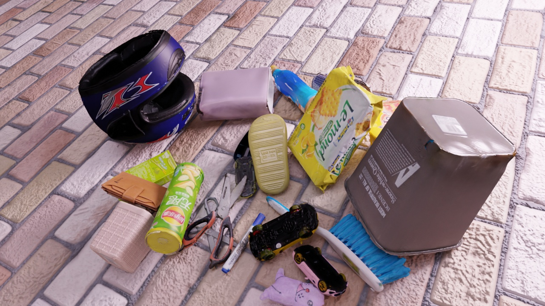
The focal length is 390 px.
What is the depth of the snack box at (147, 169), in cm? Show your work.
Opposite edges: (125, 172), (169, 150)
True size ≈ 12.0 cm
Apparent size = sqrt((169 - 125)^2 + (172 - 150)^2) = 49 px
Distance from the camera = focal length * true size / apparent size = 390 * 12.0 / 49 = 95.5 cm
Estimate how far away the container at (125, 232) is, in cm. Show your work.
Opposite edges: (146, 210), (108, 263)
True size ≈ 13.6 cm
Apparent size = sqrt((146 - 108)^2 + (263 - 210)^2) = 65 px
Distance from the camera = focal length * true size / apparent size = 390 * 13.6 / 65 = 81.6 cm
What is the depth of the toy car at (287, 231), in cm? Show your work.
Opposite edges: (250, 249), (317, 213)
True size ≈ 14.8 cm
Apparent size = sqrt((317 - 250)^2 + (249 - 213)^2) = 76 px
Distance from the camera = focal length * true size / apparent size = 390 * 14.8 / 76 = 75.9 cm
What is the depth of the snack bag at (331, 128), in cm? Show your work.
Opposite edges: (360, 85), (305, 172)
True size ≈ 22.4 cm
Apparent size = sqrt((360 - 305)^2 + (172 - 85)^2) = 103 px
Distance from the camera = focal length * true size / apparent size = 390 * 22.4 / 103 = 84.8 cm
